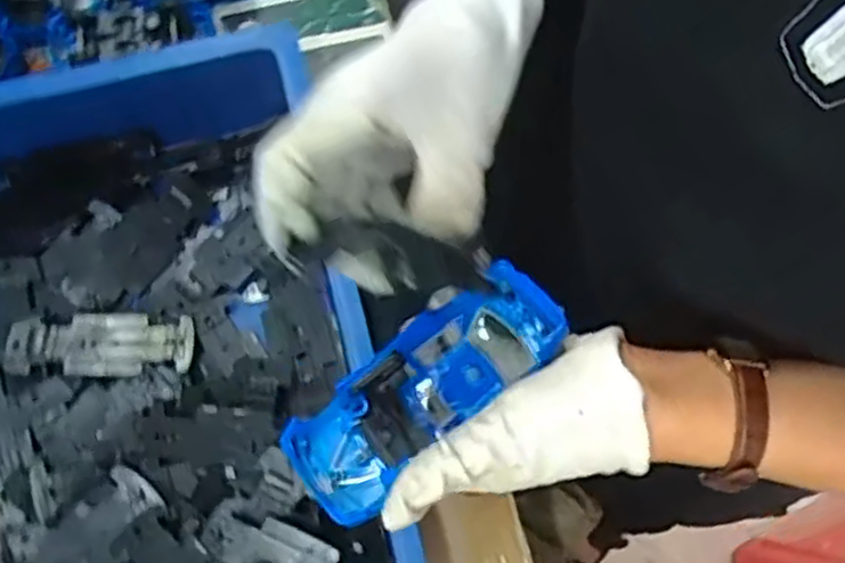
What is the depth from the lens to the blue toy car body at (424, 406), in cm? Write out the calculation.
Edges: (307, 491), (539, 286)
Real span across the line of sight ≈ 14.1 cm
Apparent span = √((539 - 307)² + (491 - 286)²) = 310 px
Focal length ≈ 800 px
Distance = focal length × real span / apparent span = 800 × 14.1 / 310 = 36.4 cm
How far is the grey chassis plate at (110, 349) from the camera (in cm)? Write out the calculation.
Edges: (5, 344), (195, 344)
Real span across the line of sight ≈ 13.5 cm
Apparent span = 195 - 5 = 190 px
Distance = focal length × real span / apparent span = 800 × 13.5 / 190 = 56.8 cm
